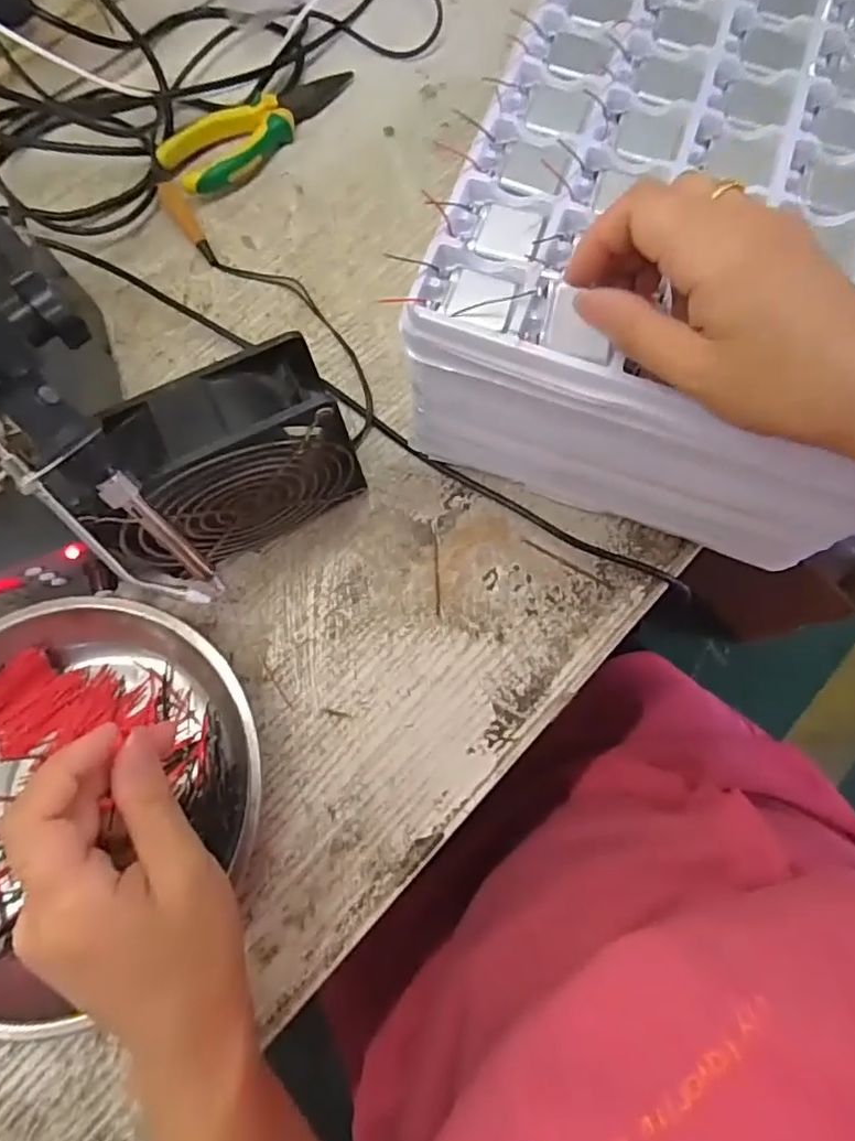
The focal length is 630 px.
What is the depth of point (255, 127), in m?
0.44
